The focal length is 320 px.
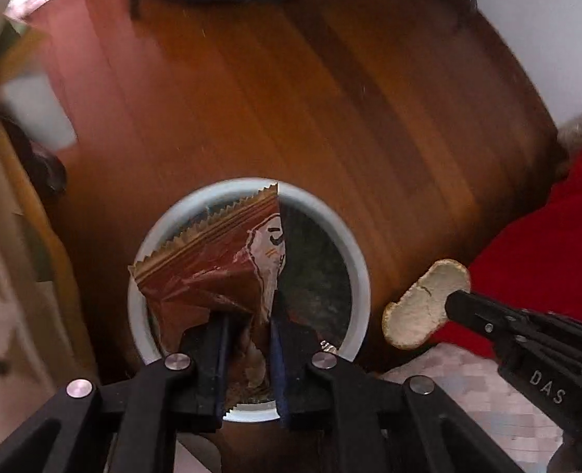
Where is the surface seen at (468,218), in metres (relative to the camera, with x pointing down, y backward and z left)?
(-0.042, -0.790, -0.497)

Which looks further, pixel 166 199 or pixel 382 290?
pixel 382 290

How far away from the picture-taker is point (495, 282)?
46.9 cm

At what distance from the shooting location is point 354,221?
0.677 metres

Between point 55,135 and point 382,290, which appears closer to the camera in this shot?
point 55,135

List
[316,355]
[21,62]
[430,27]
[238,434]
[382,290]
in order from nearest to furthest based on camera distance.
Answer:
[316,355], [21,62], [238,434], [382,290], [430,27]

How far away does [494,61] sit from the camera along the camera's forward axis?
3.382 feet

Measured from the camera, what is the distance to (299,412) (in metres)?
0.068

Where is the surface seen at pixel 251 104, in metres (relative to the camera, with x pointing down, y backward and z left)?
(-0.287, -0.652, 0.082)

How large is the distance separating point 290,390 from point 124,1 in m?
0.960

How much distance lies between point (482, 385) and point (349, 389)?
32.6 centimetres

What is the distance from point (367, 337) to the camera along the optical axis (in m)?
0.646

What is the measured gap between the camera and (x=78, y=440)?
0.044 m

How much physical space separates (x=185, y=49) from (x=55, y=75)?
1.074 ft

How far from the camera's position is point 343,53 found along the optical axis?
758 millimetres

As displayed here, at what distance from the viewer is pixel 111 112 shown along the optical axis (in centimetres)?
55.8

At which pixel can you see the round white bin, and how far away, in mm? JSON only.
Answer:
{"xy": [356, 264], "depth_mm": 346}

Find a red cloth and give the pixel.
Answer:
(553, 238)

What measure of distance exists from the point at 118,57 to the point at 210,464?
88.4 centimetres

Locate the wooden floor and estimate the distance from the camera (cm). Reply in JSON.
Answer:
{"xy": [293, 82], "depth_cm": 69.4}

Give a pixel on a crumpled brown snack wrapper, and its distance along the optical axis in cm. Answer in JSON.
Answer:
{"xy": [210, 269], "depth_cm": 9.6}
